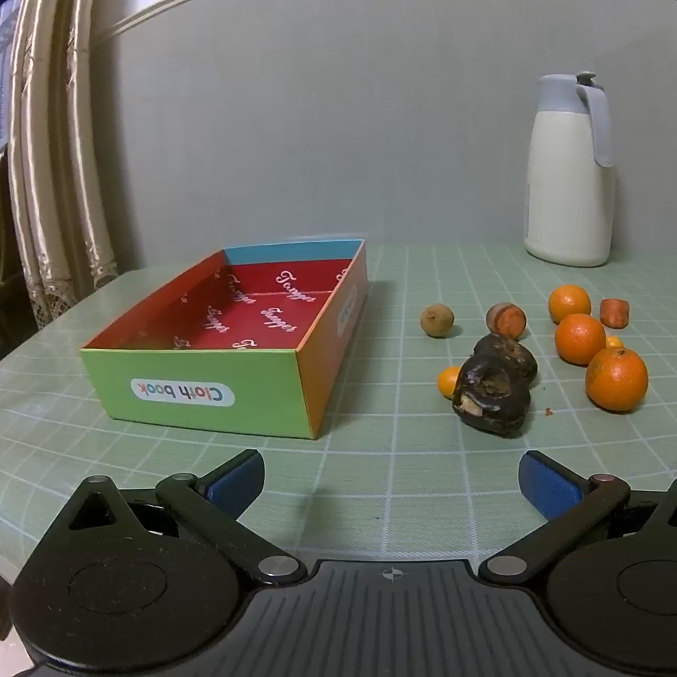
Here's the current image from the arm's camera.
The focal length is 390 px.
Tell me the width of the small tan fruit at (438, 318) in the real world.
=> ~26 mm
Which is farther from the spot the photo was taken from, the small tan fruit at (438, 318) or the orange at (617, 372)?
=> The small tan fruit
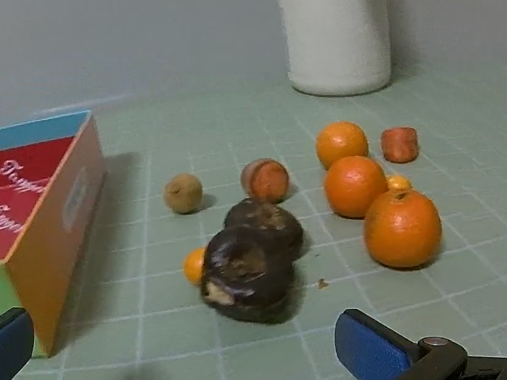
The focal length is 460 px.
Which is farther from the spot the photo was taken from, the orange at (403, 231) or the small tan fruit at (184, 191)?
=> The small tan fruit
